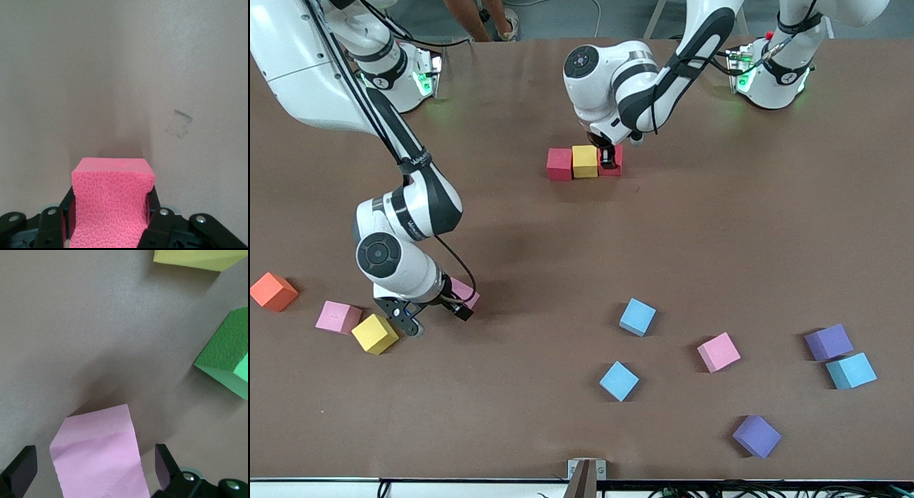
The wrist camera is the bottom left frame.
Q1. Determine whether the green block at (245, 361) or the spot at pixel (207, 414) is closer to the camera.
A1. the green block at (245, 361)

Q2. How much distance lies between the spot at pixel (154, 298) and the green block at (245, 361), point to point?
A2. 91 mm

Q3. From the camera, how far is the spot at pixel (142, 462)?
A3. 206 mm

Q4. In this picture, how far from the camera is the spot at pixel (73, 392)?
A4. 189 mm

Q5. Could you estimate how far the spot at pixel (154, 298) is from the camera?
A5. 181 mm

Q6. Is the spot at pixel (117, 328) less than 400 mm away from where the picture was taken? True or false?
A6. true

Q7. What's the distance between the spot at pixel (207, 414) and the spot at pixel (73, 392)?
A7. 133 mm

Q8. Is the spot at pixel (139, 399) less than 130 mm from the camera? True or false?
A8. false

